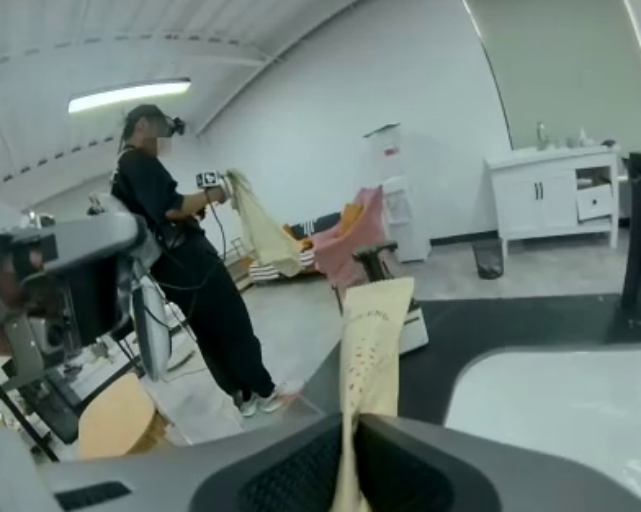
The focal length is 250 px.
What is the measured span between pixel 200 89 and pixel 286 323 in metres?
3.51

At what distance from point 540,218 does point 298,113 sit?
2.97 m

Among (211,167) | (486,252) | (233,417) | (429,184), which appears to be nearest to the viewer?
(233,417)

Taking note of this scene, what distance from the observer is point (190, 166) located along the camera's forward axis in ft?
13.93

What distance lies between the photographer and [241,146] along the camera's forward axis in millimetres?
3854

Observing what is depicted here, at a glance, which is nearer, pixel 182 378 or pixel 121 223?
pixel 121 223

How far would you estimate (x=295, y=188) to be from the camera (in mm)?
3612

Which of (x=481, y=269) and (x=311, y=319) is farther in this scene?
(x=311, y=319)

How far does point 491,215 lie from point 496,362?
8.607ft

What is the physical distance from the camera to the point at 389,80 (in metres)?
2.29

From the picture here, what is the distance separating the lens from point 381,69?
2274 millimetres

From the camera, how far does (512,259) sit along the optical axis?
177.4cm

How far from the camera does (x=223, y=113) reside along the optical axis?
3770 mm

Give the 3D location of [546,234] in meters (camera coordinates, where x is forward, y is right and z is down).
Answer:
(1.558, 1.856, -0.238)

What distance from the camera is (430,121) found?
2.23 m

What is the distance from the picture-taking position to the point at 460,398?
0.639 feet

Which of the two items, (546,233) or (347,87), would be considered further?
(347,87)

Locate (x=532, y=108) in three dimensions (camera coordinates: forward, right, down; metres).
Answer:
(1.632, 1.870, -1.434)

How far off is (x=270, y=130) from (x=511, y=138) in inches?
118.34

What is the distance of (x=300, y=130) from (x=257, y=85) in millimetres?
993

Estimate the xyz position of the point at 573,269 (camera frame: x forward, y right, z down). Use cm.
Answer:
(128.9, 187.2, 3.4)

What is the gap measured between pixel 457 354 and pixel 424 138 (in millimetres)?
2655

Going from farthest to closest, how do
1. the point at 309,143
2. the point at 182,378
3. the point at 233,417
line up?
the point at 309,143 > the point at 182,378 > the point at 233,417
